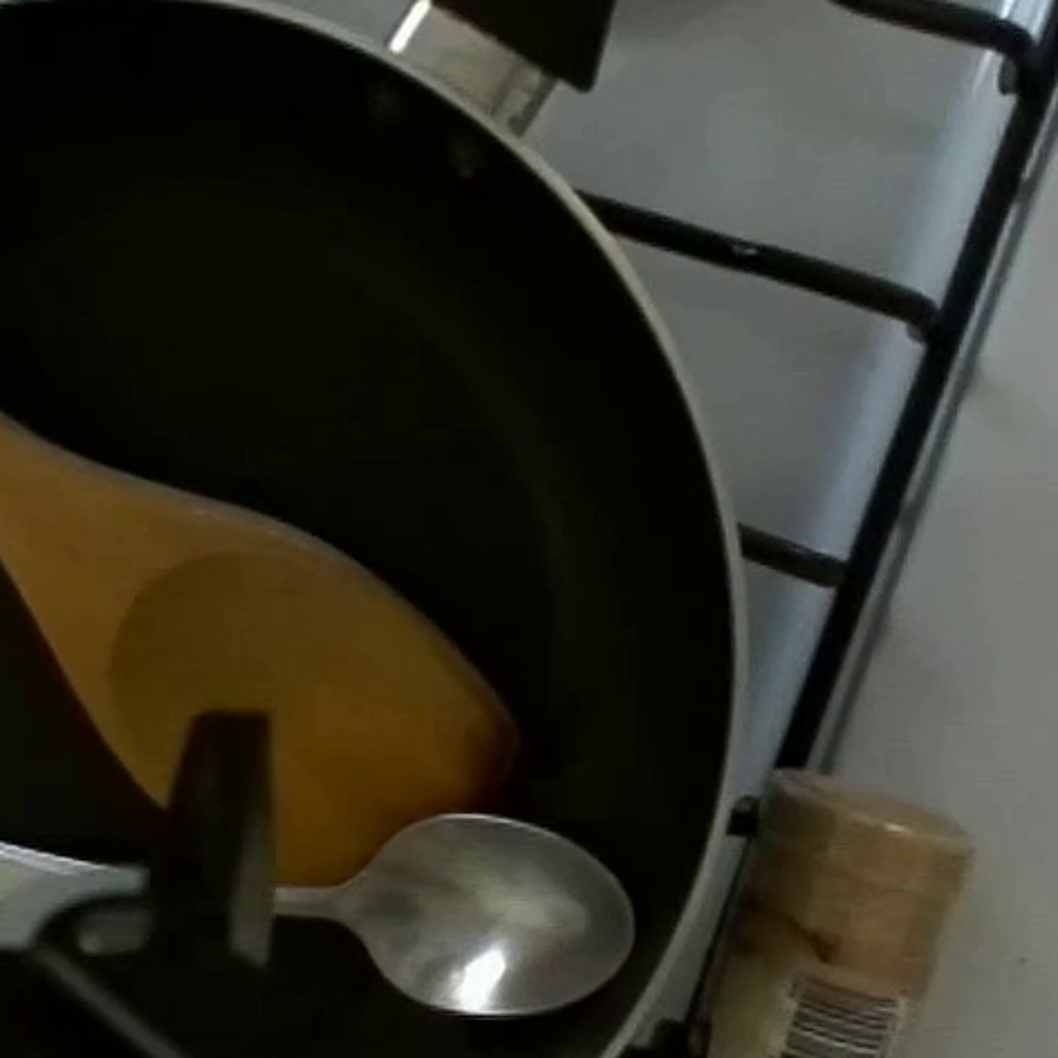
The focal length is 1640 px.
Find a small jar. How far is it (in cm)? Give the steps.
Pixel: (826, 951)
Edge pixels: (724, 936), (922, 994)
Size in the image = sqrt((922 - 724)^2 + (994 - 936)^2) = 206 px
Real size: about 4.2 cm
Depth = focal length * real size / size in the image = 1640 * 4.2 / 206 = 33.4 cm
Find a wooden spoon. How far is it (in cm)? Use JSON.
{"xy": [207, 615], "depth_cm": 34.4}
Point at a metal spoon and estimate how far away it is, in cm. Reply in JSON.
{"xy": [496, 913], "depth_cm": 34.0}
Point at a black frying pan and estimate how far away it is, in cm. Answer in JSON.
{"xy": [207, 187], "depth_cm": 36.2}
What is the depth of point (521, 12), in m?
0.32
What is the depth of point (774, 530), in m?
0.39
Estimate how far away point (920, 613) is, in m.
0.38
